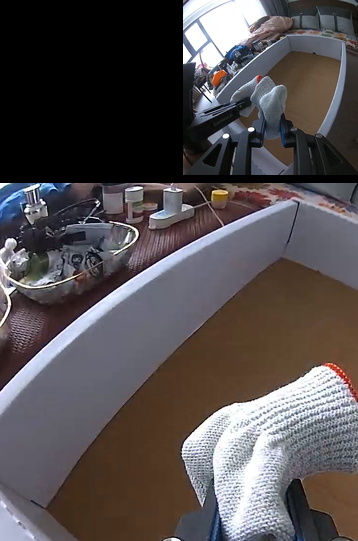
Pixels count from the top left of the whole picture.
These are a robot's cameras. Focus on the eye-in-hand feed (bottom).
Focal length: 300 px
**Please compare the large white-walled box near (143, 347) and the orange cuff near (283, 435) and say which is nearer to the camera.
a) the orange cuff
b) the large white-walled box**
a

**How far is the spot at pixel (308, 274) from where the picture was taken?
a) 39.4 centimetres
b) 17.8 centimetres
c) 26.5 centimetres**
a

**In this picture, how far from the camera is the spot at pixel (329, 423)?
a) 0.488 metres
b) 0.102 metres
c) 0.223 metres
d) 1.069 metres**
b

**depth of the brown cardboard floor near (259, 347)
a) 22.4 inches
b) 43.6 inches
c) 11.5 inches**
c

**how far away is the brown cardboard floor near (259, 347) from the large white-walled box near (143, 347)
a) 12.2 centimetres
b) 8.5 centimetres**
a

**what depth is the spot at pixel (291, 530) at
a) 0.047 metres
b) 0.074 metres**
b

